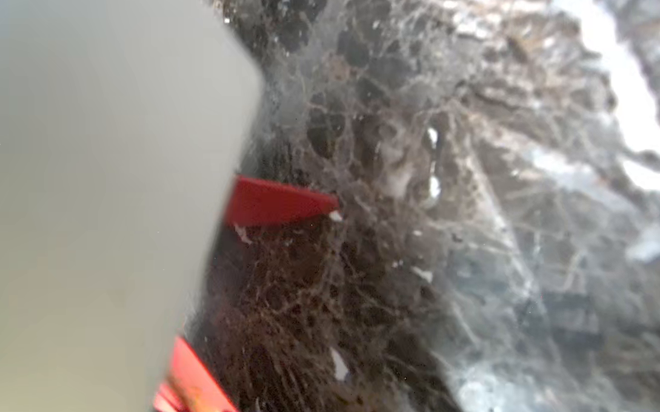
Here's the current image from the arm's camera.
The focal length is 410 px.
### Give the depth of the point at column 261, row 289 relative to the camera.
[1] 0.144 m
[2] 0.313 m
1

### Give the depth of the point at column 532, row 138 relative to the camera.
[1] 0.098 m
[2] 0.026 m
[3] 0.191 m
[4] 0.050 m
1

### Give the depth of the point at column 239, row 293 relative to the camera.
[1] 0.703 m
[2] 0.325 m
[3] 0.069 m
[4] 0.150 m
4

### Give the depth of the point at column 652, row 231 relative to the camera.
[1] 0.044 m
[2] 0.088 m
2

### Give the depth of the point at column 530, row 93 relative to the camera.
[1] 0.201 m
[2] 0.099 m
2

